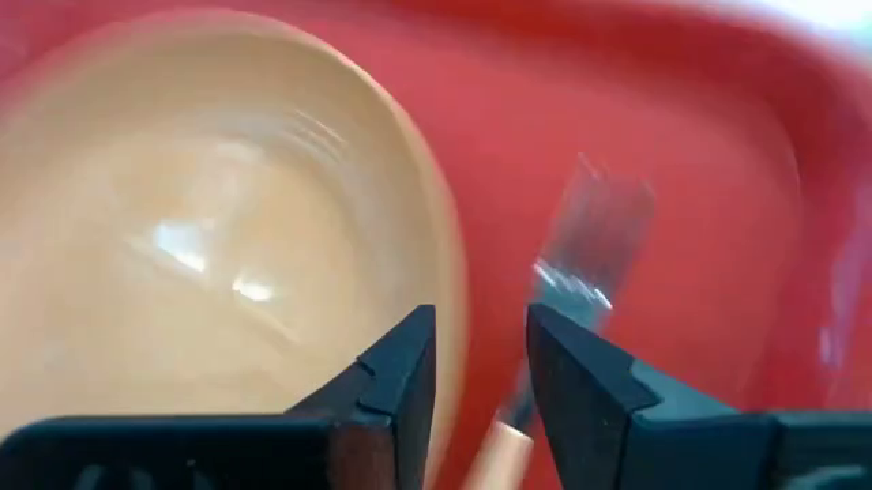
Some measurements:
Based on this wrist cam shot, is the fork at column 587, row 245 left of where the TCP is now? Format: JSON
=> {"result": false}
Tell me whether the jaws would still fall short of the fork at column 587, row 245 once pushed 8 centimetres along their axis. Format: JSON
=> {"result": false}
